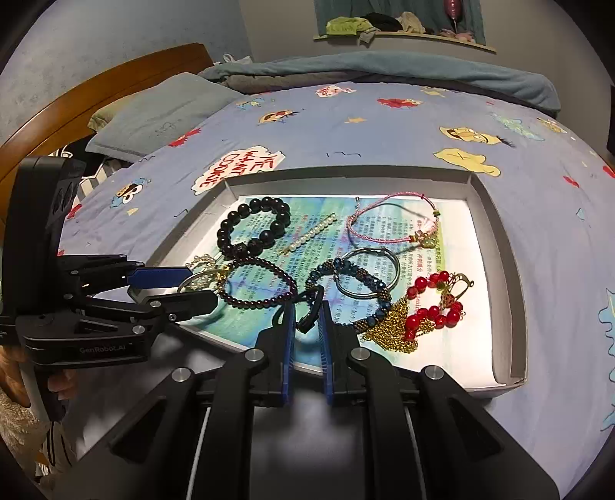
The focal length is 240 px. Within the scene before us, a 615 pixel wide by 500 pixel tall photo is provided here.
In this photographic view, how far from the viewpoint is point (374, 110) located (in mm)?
477

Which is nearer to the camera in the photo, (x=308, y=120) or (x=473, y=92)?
(x=308, y=120)

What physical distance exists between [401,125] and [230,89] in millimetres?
995

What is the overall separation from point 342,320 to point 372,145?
0.941 feet

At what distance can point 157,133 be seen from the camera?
618 millimetres

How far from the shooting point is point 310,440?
98mm

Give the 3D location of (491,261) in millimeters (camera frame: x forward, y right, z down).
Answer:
(133, 137, 7)

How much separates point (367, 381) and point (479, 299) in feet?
0.387

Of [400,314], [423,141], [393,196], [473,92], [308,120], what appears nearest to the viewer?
[400,314]

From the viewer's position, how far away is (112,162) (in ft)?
2.093

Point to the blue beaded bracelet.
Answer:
(368,281)

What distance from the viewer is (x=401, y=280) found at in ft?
0.522

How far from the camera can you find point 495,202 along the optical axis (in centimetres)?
18.8

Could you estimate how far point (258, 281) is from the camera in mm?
191

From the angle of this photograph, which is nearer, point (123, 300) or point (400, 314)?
point (400, 314)

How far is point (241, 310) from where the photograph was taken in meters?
0.173

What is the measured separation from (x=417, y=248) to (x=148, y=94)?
1.200m

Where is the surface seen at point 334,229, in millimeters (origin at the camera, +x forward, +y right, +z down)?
(214, 28, -20)
